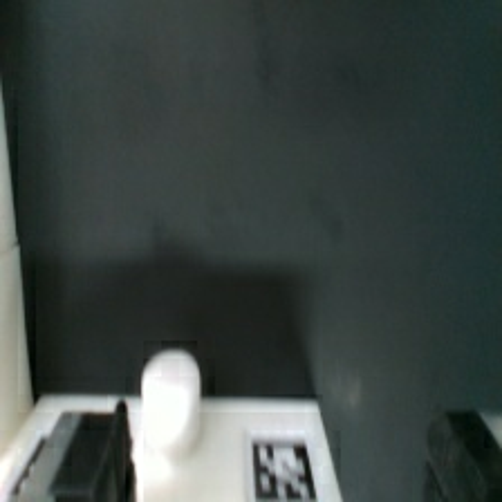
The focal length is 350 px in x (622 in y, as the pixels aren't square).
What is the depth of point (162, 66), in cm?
12.5
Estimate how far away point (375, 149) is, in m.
0.13
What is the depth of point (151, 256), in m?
0.14
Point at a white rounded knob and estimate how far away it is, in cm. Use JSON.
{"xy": [171, 379], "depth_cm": 11.6}
